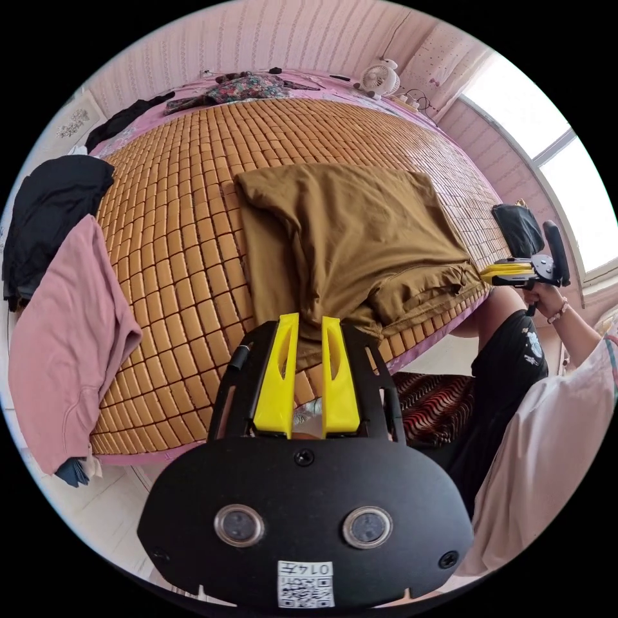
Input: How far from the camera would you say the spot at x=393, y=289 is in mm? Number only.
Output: 262
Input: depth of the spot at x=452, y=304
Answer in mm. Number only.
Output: 292
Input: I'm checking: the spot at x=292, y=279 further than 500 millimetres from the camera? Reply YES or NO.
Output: NO
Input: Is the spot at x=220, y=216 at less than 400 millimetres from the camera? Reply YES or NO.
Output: YES
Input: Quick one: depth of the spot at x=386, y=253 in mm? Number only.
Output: 273
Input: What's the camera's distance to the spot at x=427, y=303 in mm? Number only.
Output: 272
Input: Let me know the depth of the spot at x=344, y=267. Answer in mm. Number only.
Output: 252
